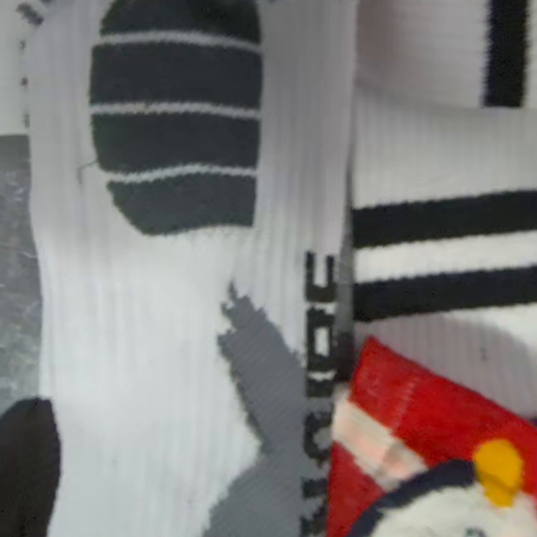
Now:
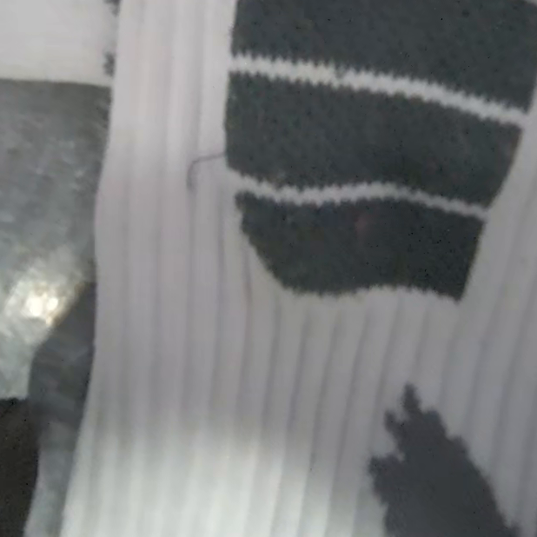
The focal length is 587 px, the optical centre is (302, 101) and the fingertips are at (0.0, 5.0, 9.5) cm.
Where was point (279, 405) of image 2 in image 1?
[155, 312]
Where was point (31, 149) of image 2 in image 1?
out of view
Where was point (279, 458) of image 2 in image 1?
[162, 345]
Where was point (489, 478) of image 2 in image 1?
[280, 328]
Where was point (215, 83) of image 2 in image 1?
[85, 122]
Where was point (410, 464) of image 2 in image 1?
[239, 333]
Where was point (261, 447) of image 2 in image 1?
[149, 341]
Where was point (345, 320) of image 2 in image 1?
[181, 248]
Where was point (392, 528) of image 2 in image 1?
[234, 376]
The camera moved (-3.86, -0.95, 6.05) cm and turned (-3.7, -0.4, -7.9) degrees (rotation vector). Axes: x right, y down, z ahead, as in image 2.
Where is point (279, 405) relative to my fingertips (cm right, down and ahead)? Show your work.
Match in image 1: (155, 312)
Lens distortion: small
With the camera's turn undone = (155, 312) rotated by (3.7, 0.4, 7.9) degrees = (138, 249)
Shift in y = 249 - 405 = -156 px
Pixels from centre = 249 - 101 = 148 px
Depth = (focal length · move down - pixels from centre · move ahead) / shift = (587 · (-0.95) - 148 · 6.05) / (-156) = (-557.65 - 895.4) / (-156) = -1453.05 / (-156) = 9.3 cm
Right of the camera ≈ -0.4 cm
Down from the camera ≈ 4.5 cm
Offset = (right, down, depth) - fingertips = (-0.4, 4.5, 9.3) - (0.0, 5.0, 9.5) = (-0.4, -0.5, -0.2) cm
If I closed now, would that point be between the fingertips? yes
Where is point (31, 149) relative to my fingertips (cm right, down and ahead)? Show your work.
Match in image 1: out of view, so can't triangulate
Estimated depth ≈ 9.7 cm
Right of the camera = (x - centre x) · depth / focal length = (31 - 302) · 9.7 / 587 = -4.5 cm
Down from the camera = (y - centre y) · depth / focal length = (149 - 101) · 9.7 / 587 = 0.8 cm
Offset = (right, down, depth) - fingertips = (-4.5, 0.8, 9.7) - (0.0, 5.0, 9.5) = (-4.5, -4.2, 0.2) cm
If I closed now, would that point be between the fingertips? no
